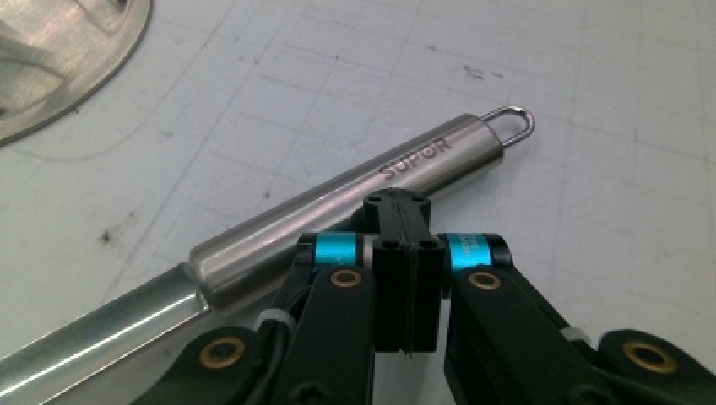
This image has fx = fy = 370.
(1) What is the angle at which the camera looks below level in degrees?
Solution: 64
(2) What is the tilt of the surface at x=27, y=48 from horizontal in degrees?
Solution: 5
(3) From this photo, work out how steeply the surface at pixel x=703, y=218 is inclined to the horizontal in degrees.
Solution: 0
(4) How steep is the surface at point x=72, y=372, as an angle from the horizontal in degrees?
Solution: 35
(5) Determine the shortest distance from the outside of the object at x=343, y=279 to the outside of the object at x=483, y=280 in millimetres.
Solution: 23
